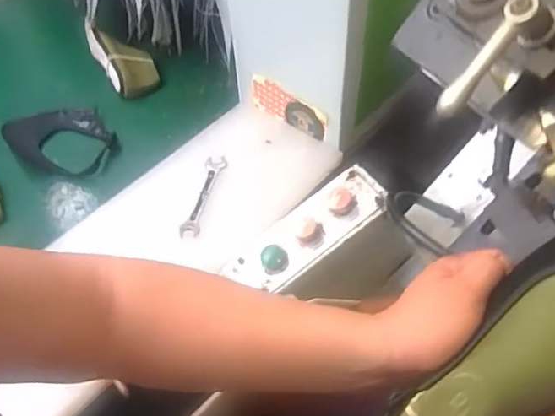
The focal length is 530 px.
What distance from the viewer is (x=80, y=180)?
99.5 cm

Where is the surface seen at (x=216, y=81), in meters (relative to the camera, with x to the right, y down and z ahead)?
(-0.126, -0.256, 1.090)

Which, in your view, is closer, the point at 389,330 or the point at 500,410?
the point at 500,410

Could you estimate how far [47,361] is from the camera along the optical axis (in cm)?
36.1

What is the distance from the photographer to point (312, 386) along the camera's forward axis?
1.260ft

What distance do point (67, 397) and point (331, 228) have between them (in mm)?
409

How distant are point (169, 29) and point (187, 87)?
118 mm

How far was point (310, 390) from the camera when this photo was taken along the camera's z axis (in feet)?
1.26

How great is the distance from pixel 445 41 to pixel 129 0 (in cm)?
91.7

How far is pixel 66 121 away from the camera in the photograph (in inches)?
41.48

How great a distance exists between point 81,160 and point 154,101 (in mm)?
227

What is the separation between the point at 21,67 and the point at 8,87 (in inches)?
2.42

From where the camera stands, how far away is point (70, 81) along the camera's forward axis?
1375 millimetres

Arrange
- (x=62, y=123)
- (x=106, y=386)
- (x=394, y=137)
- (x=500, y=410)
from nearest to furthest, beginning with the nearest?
1. (x=500, y=410)
2. (x=106, y=386)
3. (x=394, y=137)
4. (x=62, y=123)

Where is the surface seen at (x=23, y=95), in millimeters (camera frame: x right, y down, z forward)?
(-653, -285, 1349)

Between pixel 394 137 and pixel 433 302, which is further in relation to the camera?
pixel 394 137

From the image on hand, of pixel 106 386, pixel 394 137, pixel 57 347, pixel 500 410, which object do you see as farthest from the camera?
pixel 394 137

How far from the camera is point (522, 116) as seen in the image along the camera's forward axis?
1.280 ft

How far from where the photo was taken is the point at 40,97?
4.450 ft

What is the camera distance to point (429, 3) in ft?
1.30

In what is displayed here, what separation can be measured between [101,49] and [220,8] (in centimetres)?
34.8

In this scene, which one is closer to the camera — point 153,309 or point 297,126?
point 153,309

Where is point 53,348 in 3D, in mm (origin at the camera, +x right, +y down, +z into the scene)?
(-155, 97, 352)
